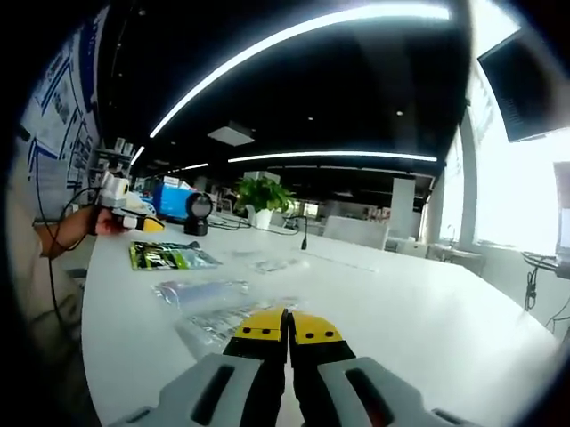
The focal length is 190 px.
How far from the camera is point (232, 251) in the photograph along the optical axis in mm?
446

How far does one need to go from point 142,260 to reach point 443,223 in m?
3.896

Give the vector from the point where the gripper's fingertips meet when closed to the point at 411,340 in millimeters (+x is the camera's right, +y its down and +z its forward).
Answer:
(114, 77, 19)

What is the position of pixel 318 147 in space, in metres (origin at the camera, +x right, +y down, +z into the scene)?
(0.510, -1.674, 4.136)

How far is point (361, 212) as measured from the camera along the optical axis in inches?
202.17

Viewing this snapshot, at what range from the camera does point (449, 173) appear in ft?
8.745

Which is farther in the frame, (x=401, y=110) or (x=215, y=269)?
(x=401, y=110)

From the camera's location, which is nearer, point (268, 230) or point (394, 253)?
point (394, 253)

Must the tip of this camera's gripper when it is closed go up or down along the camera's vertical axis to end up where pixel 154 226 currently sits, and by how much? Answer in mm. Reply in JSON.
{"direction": "up", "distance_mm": 40}

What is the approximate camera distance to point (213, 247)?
17.02 inches

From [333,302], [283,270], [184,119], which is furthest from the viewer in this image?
[184,119]

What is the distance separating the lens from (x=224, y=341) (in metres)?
0.125

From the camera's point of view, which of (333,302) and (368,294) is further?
(368,294)

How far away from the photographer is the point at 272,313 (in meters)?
0.098

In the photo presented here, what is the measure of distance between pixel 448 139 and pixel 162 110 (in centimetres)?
590.2

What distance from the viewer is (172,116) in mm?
2989

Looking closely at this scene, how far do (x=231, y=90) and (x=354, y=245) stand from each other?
3111mm

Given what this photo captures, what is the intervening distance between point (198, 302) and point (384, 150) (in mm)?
4163

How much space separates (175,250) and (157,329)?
0.216 metres

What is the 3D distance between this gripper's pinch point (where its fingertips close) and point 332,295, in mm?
164

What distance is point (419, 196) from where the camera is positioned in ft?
15.697

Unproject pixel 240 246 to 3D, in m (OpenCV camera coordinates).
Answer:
(-0.156, 0.078, 0.512)

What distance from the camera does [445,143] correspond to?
2535 millimetres

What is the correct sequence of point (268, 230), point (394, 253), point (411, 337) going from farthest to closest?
point (268, 230)
point (394, 253)
point (411, 337)

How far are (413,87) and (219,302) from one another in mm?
2913

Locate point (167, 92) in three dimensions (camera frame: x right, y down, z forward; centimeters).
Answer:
(-243.2, -241.4, 231.8)

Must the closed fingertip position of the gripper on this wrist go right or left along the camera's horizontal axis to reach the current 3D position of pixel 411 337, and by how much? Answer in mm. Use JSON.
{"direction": "right", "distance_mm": 117}
